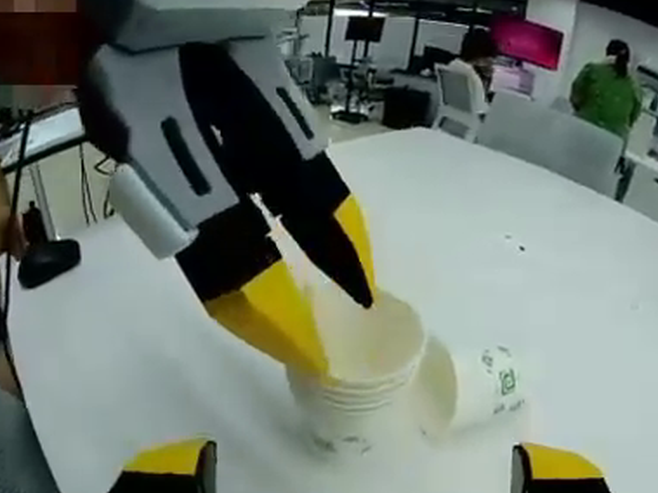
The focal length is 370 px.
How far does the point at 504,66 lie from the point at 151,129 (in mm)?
3247

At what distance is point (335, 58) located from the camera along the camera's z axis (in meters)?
5.336

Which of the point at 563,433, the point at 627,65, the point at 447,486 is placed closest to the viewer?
the point at 447,486

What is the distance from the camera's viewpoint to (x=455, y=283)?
41.1cm

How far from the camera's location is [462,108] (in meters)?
2.029

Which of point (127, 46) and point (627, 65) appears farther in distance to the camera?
point (627, 65)

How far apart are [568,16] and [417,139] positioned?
4.514 m

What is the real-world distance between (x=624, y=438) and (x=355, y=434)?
0.861 feet

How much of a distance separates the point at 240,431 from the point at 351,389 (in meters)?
0.129

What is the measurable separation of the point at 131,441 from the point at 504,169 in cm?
95.6

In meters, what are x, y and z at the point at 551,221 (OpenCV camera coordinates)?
(0.426, -0.055, 0.610)

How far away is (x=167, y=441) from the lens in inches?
8.71

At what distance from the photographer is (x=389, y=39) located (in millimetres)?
5106

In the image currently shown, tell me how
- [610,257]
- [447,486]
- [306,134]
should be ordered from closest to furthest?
[306,134], [447,486], [610,257]

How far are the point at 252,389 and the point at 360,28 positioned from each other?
175.59 inches

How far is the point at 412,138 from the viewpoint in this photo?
3.392ft

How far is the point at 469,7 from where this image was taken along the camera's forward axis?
170.64 inches

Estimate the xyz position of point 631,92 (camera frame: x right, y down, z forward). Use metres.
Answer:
(1.801, -0.998, 1.505)

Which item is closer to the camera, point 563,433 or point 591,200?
point 563,433

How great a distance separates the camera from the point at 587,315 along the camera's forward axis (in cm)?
37.0

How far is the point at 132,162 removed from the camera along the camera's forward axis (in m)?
0.087

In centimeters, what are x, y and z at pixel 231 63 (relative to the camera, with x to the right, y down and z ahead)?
(-3.8, -7.0, 12.4)

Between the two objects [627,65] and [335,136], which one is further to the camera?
[335,136]
